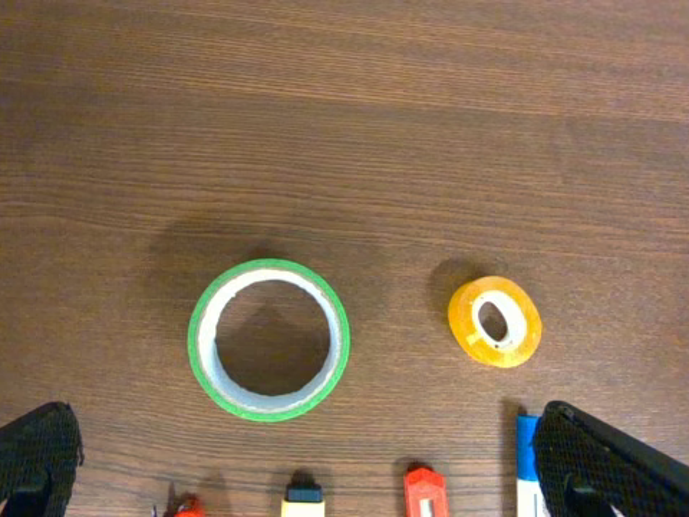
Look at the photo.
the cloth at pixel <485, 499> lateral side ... No cloth in this image.
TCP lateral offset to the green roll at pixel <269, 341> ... 2.8 cm to the left.
